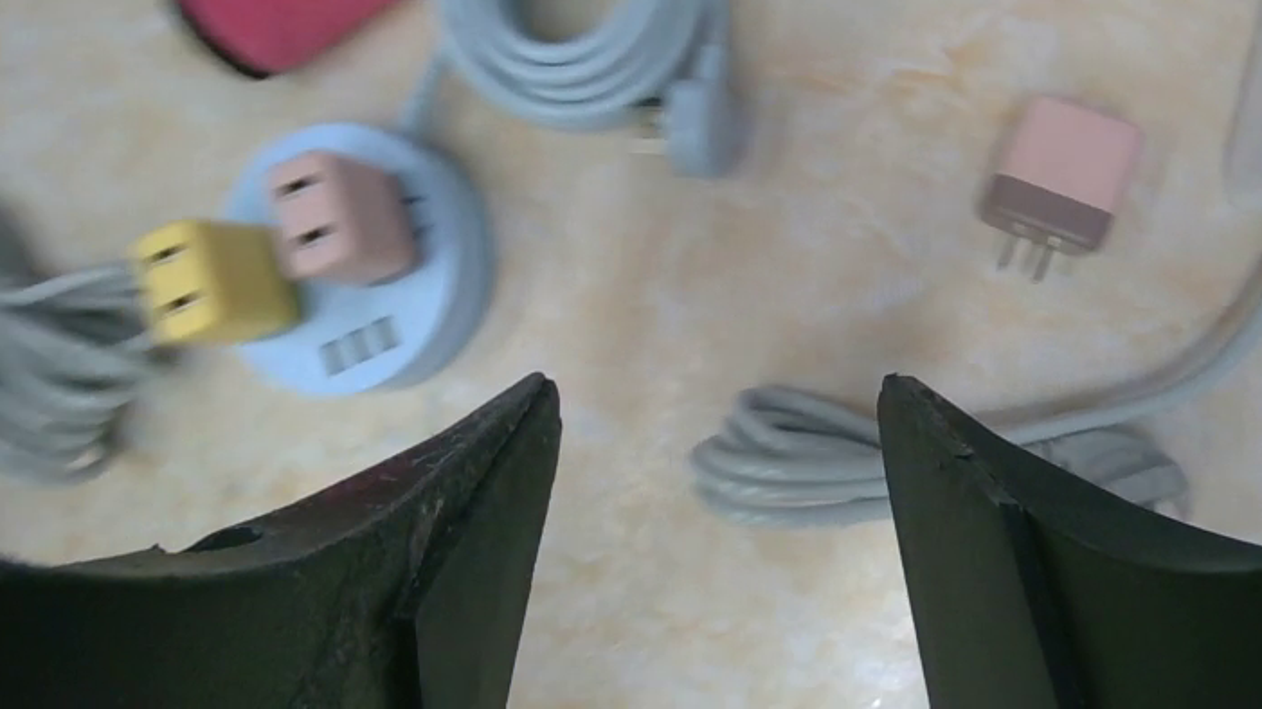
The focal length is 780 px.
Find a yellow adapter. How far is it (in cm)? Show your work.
Location: (220, 299)
Edge pixels: (200, 221), (230, 342)
Span in the image = √((230 − 200)² + (342 − 221)²) = 125 px
Actual span ≈ 4.3 cm
Distance = focal length × actual span / span in the image = 780 × 4.3 / 125 = 26.8 cm
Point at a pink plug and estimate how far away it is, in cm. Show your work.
Location: (1054, 195)
Edge pixels: (999, 167), (1111, 217)
Span in the image = √((1111 − 999)² + (217 − 167)²) = 123 px
Actual span ≈ 4.0 cm
Distance = focal length × actual span / span in the image = 780 × 4.0 / 123 = 25.4 cm
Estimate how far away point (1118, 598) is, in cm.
5.9
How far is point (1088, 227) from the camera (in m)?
0.262
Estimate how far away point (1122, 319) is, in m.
0.283
